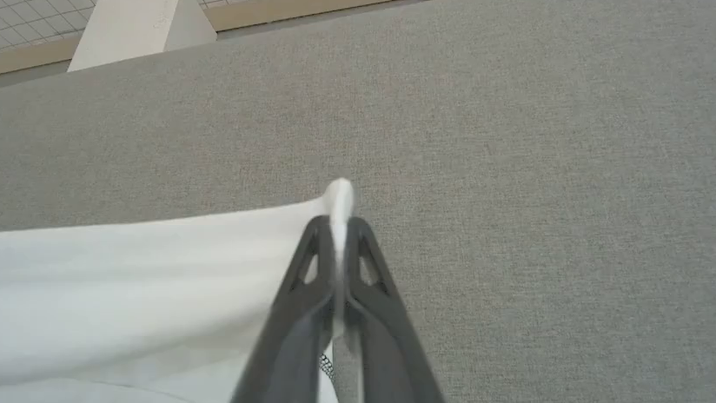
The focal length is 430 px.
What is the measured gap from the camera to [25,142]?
15.19 inches

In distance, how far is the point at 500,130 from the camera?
295 mm

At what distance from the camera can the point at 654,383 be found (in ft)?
0.72

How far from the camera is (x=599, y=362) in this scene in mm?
228

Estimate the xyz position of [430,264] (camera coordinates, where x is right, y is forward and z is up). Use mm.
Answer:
(43, 260, -37)

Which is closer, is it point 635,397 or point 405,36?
point 635,397

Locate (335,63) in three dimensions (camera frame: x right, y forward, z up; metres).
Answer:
(-0.018, 0.353, 0.114)

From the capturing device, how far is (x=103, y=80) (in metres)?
0.41

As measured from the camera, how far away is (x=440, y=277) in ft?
0.84

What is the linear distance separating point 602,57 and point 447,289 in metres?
0.20

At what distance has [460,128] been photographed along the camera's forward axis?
0.30 metres

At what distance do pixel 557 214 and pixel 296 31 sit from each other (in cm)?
27.2

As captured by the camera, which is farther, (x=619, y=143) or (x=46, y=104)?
(x=46, y=104)

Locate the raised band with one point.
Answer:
(27, 294)

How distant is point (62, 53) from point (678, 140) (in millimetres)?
1259

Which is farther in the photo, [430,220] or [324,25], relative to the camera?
[324,25]

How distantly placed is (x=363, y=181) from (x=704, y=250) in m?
0.20

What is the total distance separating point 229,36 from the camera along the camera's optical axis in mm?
956
